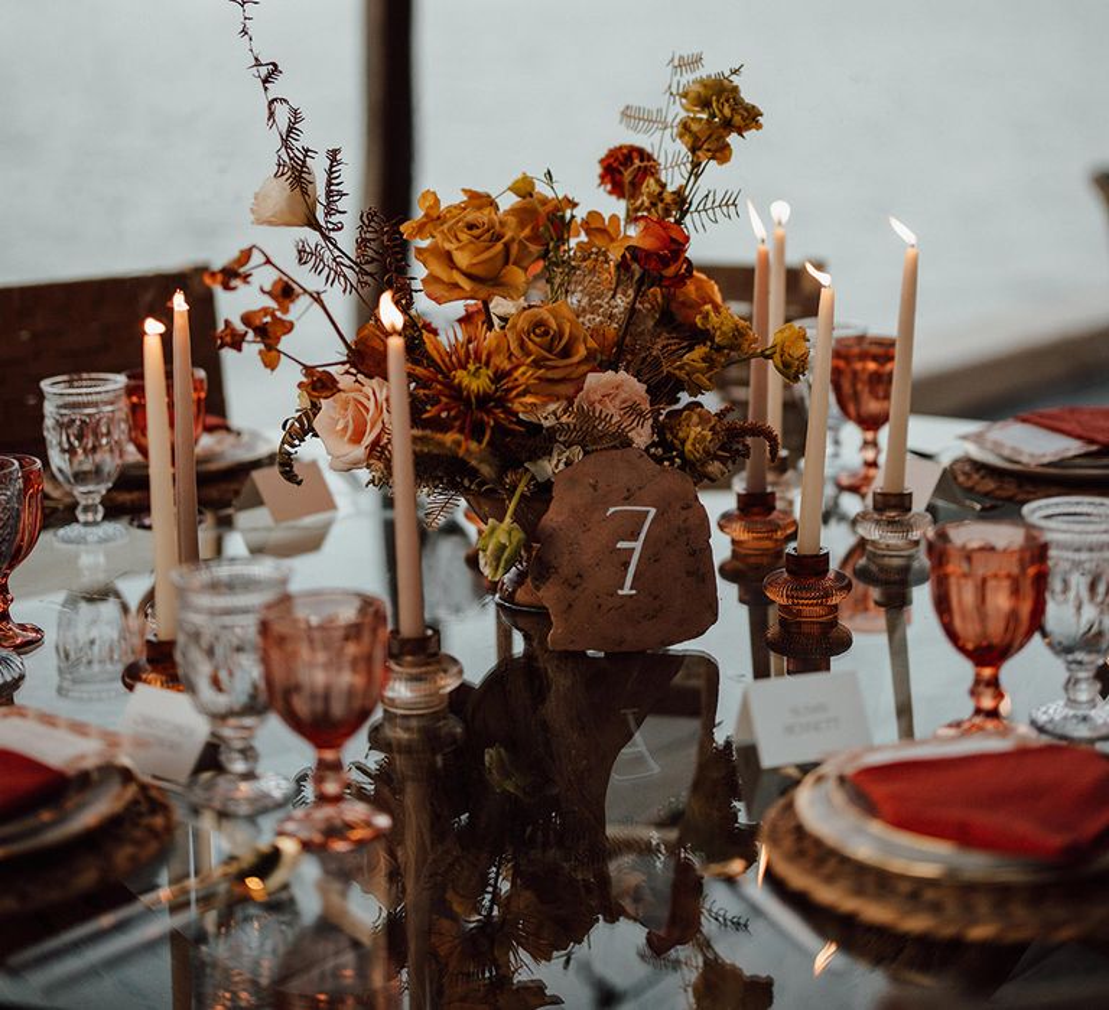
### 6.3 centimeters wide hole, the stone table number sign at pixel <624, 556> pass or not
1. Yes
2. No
2

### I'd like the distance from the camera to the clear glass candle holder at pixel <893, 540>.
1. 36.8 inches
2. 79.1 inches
2

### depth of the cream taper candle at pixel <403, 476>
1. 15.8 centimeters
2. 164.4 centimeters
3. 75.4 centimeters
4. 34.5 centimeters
2

